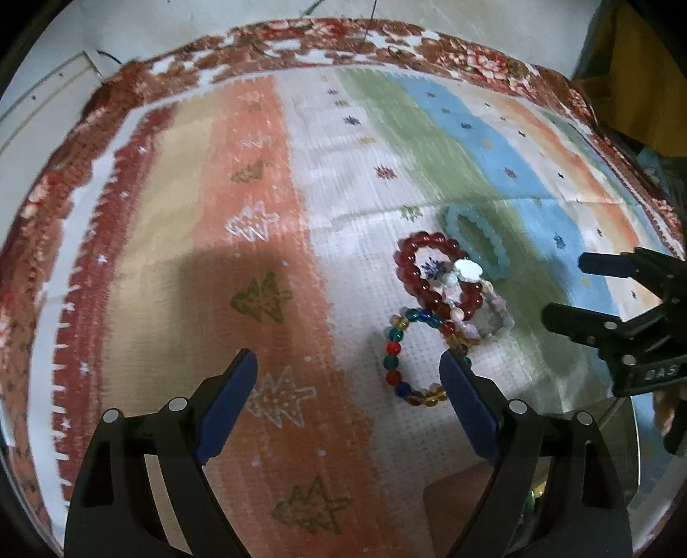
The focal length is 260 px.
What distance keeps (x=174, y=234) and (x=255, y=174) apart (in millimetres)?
95

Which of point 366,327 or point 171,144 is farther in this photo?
point 171,144

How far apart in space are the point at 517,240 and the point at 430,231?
10.0cm

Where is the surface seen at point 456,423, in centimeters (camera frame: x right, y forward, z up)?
(6.9, 14.0, -8.8)

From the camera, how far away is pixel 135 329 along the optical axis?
0.483 feet

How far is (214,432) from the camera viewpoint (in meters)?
0.07

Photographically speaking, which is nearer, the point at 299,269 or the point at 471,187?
the point at 299,269

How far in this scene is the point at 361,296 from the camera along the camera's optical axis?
0.588 ft

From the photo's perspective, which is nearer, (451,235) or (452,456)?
(452,456)

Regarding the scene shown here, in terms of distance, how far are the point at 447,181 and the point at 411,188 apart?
0.05 meters

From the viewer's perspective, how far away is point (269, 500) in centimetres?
10.5

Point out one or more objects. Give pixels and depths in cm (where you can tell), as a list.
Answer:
- striped cloth (258, 215): 20.4 cm
- dark red bracelet (434, 275)
- light blue bracelet (477, 241)
- white charm (468, 270): 17.9 cm

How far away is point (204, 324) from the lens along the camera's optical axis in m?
0.16

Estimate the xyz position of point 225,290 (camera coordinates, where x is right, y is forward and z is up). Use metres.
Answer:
(-0.086, 0.171, -0.005)

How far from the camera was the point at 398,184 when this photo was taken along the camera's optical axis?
0.788ft

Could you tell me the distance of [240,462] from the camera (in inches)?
4.55

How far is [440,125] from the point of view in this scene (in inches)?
12.58

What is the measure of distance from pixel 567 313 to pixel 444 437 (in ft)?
0.34
